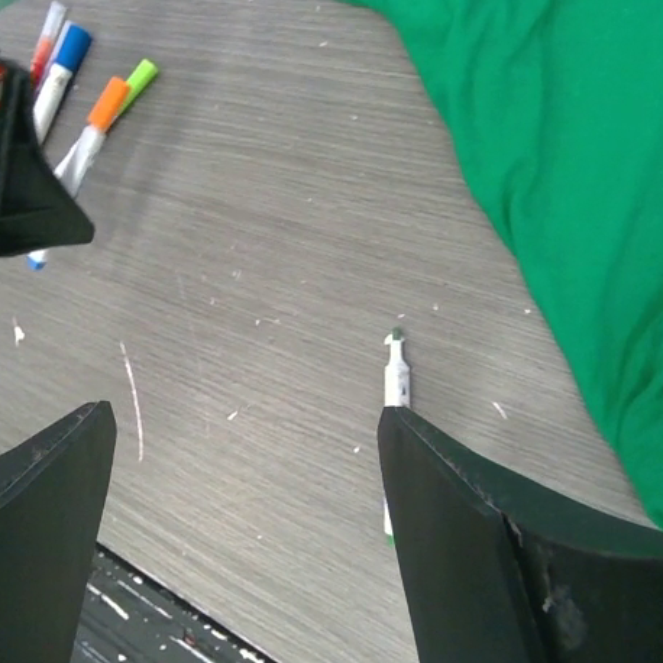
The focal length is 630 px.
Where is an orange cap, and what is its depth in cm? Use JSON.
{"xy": [115, 93], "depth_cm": 42.4}
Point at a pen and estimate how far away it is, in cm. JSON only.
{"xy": [75, 42], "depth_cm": 44.9}
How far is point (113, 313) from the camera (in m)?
0.42
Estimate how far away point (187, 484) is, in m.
0.38
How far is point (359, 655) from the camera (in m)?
0.33
